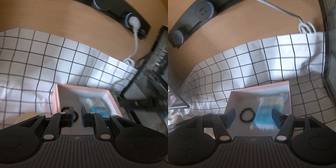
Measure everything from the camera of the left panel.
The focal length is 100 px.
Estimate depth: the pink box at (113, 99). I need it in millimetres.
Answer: 331 mm.
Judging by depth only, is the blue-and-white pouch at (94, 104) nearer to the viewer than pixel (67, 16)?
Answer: No.
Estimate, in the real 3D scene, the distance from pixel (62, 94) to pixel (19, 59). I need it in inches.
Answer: 6.8 in.
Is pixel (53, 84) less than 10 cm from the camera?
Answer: No.
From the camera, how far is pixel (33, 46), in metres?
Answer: 0.235 m.
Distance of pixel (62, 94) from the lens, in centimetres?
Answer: 30.2 cm.
